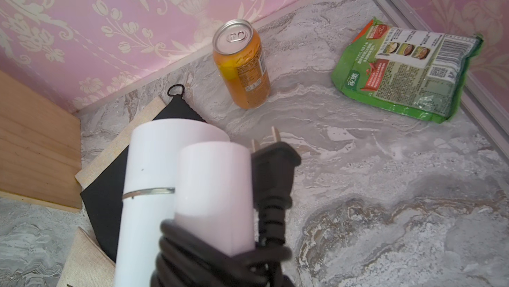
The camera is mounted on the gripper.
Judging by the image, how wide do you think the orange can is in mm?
60
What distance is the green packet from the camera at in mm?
305
